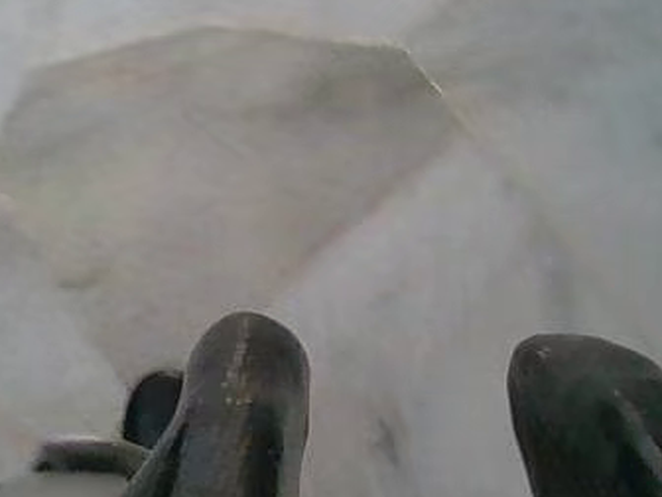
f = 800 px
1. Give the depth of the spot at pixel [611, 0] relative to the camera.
approx. 0.668 m
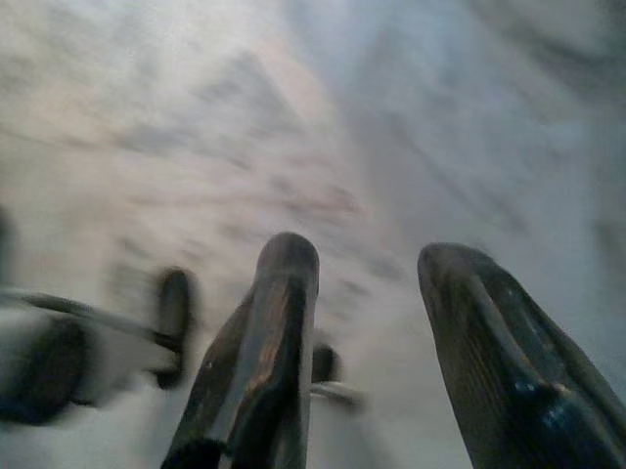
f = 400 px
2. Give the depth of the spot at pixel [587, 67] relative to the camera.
approx. 0.880 m
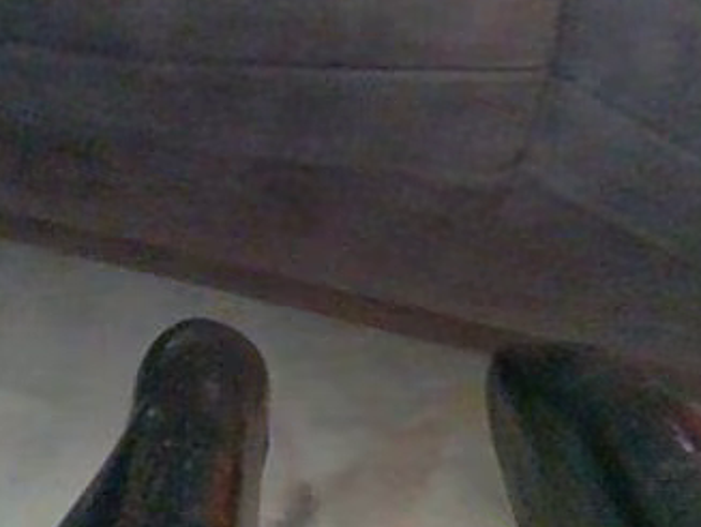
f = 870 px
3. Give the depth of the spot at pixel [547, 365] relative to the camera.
approx. 0.092 m
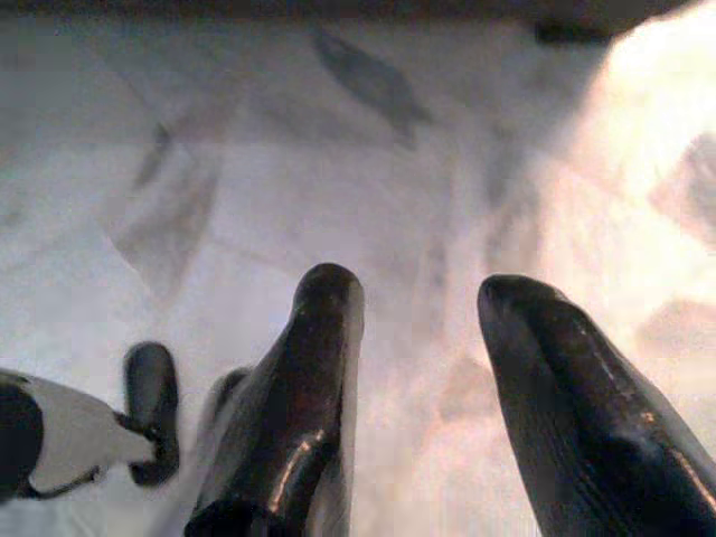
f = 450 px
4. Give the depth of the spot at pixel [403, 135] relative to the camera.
approx. 0.754 m
